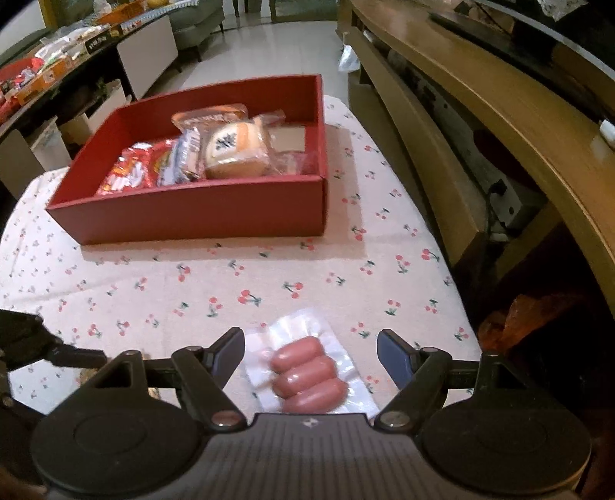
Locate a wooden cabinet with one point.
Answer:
(481, 115)

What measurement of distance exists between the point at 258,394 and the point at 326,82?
3.858ft

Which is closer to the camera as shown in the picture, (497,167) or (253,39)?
(497,167)

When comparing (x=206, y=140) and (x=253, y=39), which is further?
(x=253, y=39)

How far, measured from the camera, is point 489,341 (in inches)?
10.23

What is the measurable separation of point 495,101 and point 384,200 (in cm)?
14.6

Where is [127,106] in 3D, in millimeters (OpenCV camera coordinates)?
(-247, -218, 284)

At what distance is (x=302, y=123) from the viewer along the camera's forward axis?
0.331m

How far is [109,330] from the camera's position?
20.8 centimetres

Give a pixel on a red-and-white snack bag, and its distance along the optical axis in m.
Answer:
(131,169), 0.237 m

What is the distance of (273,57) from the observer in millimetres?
1209

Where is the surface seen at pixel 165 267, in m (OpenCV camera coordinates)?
(-0.132, 0.000, 0.239)

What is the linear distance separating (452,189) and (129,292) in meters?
0.309

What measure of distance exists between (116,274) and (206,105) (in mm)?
228

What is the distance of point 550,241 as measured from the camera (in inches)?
6.69

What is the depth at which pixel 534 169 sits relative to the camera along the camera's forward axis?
0.136 meters

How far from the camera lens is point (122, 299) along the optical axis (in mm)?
224

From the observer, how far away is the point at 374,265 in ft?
0.773

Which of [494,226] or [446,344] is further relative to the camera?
[494,226]
